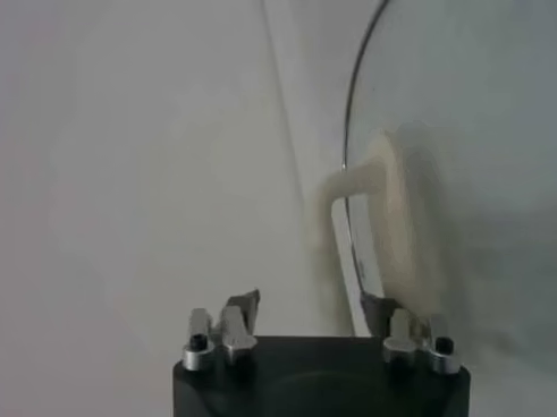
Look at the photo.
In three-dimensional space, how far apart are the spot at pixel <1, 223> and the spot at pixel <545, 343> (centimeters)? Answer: 58.0 centimetres
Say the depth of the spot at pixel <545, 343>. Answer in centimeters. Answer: 15.3 centimetres
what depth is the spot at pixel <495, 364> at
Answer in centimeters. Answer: 19.8 centimetres
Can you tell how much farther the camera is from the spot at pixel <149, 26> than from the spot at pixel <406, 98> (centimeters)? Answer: 30.6 centimetres
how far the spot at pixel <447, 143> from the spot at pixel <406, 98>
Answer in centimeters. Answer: 5.8 centimetres
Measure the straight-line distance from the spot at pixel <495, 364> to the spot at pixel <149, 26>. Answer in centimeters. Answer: 57.4 centimetres
